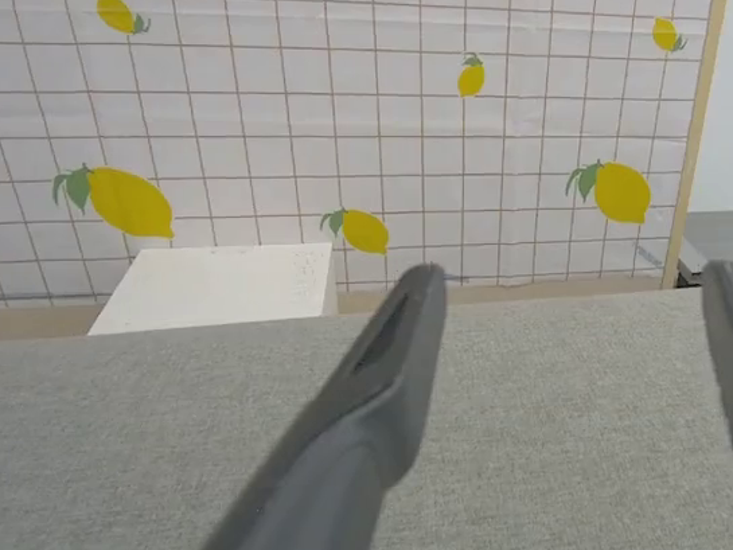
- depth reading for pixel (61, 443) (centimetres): 28.5
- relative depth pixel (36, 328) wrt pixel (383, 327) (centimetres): 84.5
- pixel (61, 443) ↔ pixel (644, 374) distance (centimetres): 23.5
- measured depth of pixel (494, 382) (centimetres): 28.6
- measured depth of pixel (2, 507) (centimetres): 25.7
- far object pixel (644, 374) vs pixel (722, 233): pixel (722, 233)
